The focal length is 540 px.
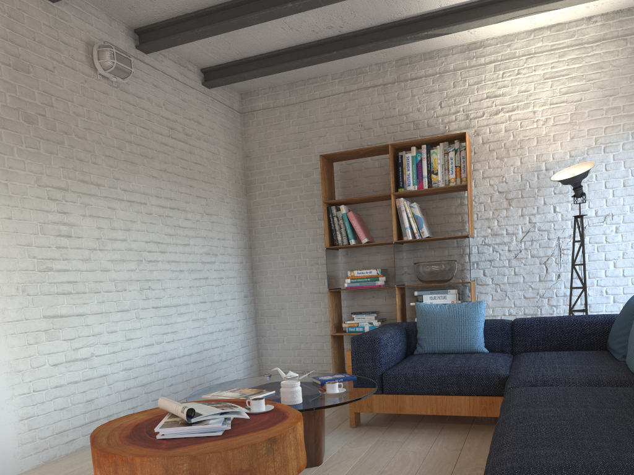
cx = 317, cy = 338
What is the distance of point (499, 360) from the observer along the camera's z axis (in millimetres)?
3686

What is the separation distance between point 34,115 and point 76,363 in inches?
61.6

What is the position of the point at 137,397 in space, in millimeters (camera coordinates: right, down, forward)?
(-1372, 453, 4117)

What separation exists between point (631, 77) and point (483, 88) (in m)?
1.15

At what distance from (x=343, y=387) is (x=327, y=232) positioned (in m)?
2.46

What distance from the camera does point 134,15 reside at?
156 inches

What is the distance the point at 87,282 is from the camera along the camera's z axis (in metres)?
3.69

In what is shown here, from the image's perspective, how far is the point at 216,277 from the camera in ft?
17.0

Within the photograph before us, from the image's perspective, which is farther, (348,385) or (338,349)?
(338,349)

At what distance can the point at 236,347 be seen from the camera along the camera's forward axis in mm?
5489

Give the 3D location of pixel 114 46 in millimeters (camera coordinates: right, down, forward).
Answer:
(-1488, -2146, 3972)

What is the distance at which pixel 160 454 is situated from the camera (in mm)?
1875

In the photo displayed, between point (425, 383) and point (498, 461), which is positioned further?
point (425, 383)

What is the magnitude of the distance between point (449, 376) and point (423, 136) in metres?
2.67

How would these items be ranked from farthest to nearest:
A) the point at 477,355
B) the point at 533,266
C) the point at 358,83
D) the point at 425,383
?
1. the point at 358,83
2. the point at 533,266
3. the point at 477,355
4. the point at 425,383

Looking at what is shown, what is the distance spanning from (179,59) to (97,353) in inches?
107

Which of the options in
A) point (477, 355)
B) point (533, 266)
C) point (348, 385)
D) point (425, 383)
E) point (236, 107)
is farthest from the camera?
point (236, 107)

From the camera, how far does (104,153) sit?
12.7 ft

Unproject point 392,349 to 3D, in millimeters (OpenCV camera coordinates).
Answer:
(529, 82, 3767)

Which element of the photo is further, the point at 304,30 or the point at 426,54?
the point at 426,54

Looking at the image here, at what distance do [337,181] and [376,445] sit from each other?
3.07 m

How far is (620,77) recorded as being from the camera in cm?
440

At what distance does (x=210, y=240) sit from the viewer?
16.7 ft
